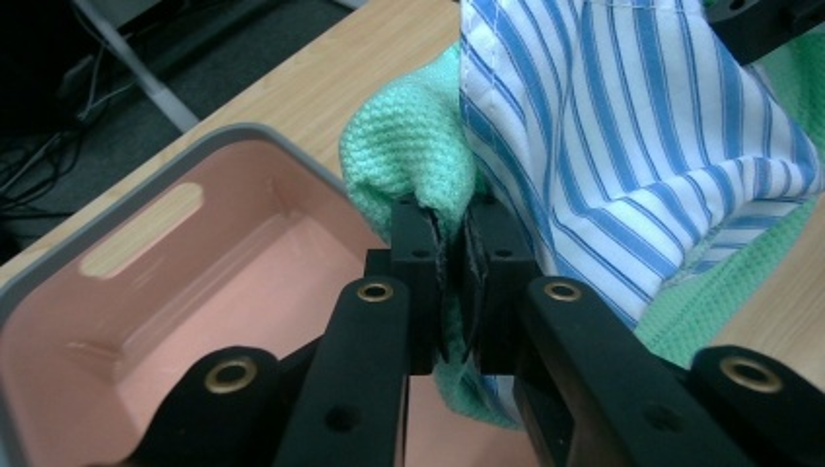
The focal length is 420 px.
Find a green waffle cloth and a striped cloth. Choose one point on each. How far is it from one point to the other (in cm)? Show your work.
Green waffle cloth: at (405, 150), depth ≈ 10.2 cm
Striped cloth: at (643, 150), depth ≈ 10.6 cm
Offset in the image plane ≈ 6.0 cm
Depth offset = 10.6 − 10.2 = 0.4 cm
Straight-line distance = √(offset in the image plane² + depth offset²) = √(6.0² + 0.4²) = 6.0 cm
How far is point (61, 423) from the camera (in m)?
0.22
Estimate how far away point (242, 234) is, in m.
0.32
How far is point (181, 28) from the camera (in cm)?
175.5
